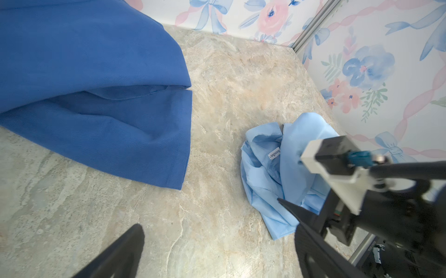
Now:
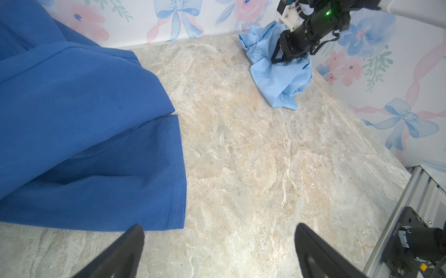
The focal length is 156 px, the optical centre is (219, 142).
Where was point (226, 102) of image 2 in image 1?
[237, 95]
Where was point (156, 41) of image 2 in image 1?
[182, 26]
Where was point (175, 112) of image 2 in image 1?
[191, 88]
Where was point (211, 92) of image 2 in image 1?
[225, 82]
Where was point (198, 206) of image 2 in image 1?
[196, 176]
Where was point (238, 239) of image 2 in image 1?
[229, 215]
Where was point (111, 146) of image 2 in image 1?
[127, 99]
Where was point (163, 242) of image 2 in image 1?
[158, 198]
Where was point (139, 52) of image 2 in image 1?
[166, 30]
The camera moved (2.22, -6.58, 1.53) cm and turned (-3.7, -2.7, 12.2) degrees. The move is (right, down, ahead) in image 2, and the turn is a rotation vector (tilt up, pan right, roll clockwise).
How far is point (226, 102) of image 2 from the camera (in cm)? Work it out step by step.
Match in image 1: (237, 95)
Lens distortion: small
With the camera's turn undone = (237, 95) rotated by (3.7, 2.7, -12.2) degrees = (233, 80)
Disparity in y = 80 - 102 = -22 px
Pixels from centre = 80 - 142 = -62 px
Depth = (focal length * move down - pixels from centre * move ahead) / disparity = (156 * (-6.58) - (-62) * 1.53) / (-22) = (-1026.48 - (-94.86)) / (-22) = -931.62 / (-22) = 42.3 cm
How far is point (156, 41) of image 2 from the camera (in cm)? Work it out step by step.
Match in image 1: (182, 26)
Lens distortion: small, but non-square pixels can throw off triangulation
Depth by eye ~ 46.8 cm
